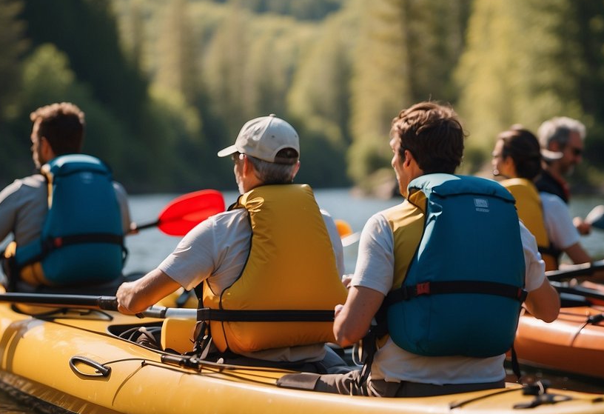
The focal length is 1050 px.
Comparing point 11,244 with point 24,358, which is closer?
point 24,358

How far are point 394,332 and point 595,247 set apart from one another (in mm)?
11957

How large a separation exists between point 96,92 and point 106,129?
9898 millimetres

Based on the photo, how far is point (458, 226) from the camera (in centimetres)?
360

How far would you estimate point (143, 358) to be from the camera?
16.0 ft

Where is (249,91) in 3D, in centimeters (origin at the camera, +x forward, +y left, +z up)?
(7439, 376, 819)

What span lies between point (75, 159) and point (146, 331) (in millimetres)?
1322

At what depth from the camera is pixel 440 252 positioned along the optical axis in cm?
360

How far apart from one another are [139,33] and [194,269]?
6085 centimetres

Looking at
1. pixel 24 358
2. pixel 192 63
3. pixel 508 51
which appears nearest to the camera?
pixel 24 358

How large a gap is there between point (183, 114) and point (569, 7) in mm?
35374

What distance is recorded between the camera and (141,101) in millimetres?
56674

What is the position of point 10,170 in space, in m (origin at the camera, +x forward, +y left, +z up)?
(40.44, 11.38, 1.42)

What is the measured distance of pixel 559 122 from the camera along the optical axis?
7477mm

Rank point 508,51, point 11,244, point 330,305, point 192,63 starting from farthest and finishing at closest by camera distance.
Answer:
point 192,63, point 508,51, point 11,244, point 330,305

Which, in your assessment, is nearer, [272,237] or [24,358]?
[272,237]

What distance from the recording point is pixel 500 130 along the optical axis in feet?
111

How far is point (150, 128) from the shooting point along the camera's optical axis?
55.6m

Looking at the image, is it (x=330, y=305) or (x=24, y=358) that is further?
(x=24, y=358)

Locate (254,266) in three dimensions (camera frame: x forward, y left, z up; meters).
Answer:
(4.21, 0.19, -0.24)

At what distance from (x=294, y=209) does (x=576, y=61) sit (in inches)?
1143

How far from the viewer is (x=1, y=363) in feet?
19.5

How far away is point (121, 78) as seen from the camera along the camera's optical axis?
186ft
